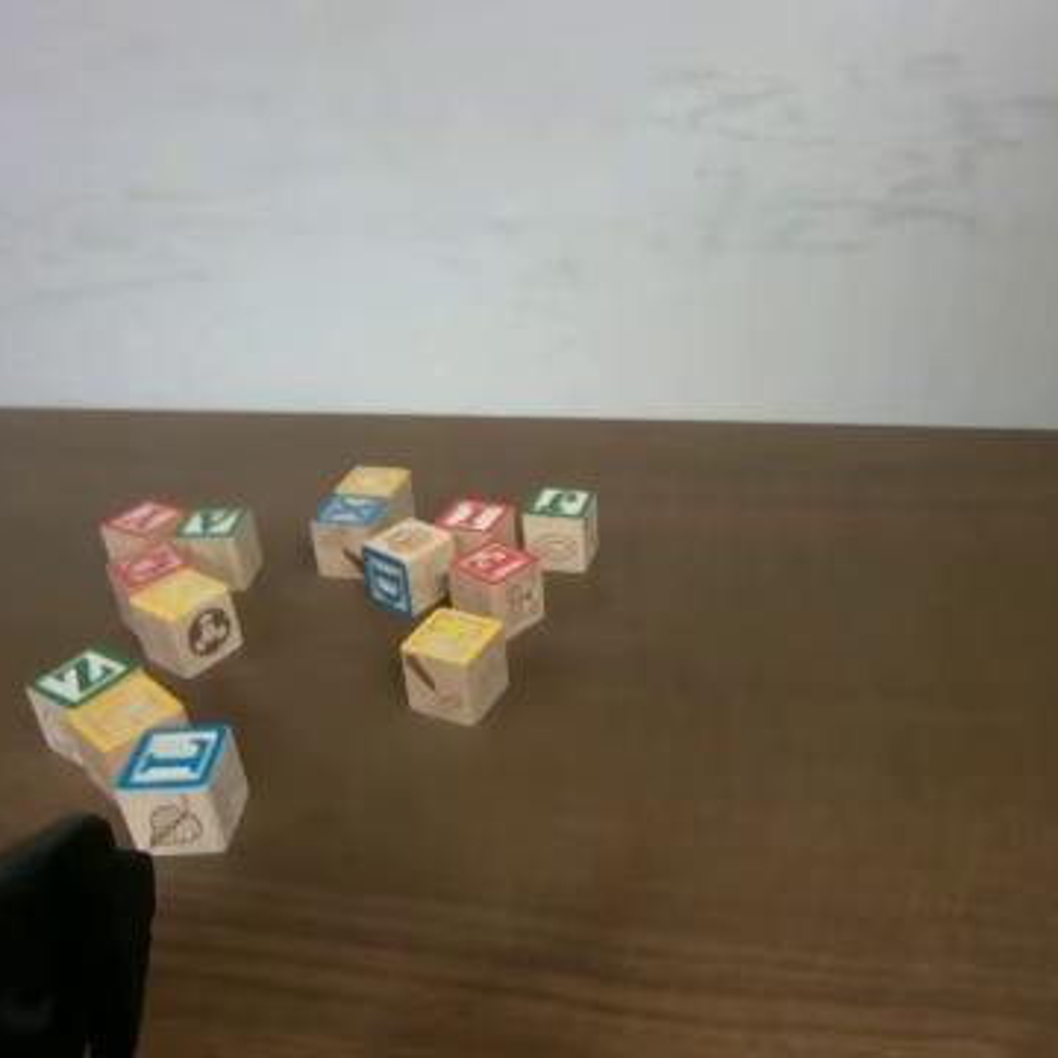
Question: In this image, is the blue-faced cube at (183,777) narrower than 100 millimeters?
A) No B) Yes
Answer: B) Yes

